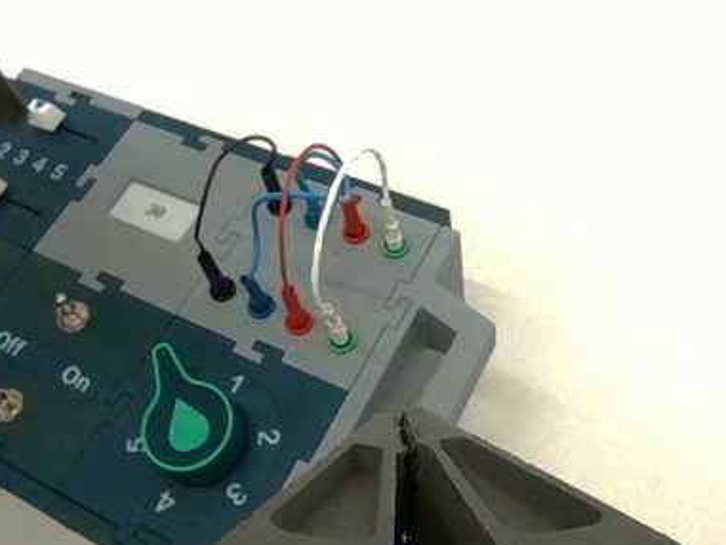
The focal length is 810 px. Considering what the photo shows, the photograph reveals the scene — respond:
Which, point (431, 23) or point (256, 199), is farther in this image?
point (431, 23)

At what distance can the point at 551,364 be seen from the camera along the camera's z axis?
1.480 ft

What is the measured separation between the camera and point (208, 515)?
346mm

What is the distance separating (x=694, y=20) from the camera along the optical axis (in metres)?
0.57

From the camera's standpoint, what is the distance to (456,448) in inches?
4.46

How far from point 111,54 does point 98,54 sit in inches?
0.47

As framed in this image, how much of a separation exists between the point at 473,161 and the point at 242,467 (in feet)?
0.89

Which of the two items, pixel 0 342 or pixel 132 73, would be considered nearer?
pixel 0 342

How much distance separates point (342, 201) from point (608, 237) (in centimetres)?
17.5

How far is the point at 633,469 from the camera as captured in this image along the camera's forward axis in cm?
41.3

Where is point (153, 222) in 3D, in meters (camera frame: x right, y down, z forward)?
(-0.113, -0.027, 0.437)

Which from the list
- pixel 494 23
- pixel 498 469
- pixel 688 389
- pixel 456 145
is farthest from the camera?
pixel 494 23

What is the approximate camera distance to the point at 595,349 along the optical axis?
0.45m

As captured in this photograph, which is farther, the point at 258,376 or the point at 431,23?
the point at 431,23

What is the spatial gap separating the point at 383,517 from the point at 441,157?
0.47m

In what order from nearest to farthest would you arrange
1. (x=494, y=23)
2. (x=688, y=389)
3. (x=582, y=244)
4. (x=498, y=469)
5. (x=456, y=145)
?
1. (x=498, y=469)
2. (x=688, y=389)
3. (x=582, y=244)
4. (x=456, y=145)
5. (x=494, y=23)

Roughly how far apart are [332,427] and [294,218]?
0.12m

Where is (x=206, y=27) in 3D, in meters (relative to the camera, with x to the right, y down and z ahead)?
(-0.123, -0.193, 0.643)

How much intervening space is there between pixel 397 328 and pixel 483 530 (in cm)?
29.3

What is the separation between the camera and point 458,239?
1.299 feet

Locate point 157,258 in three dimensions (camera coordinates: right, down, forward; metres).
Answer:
(-0.108, -0.007, 0.423)

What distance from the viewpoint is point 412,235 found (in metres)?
0.41

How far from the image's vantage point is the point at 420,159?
1.777ft
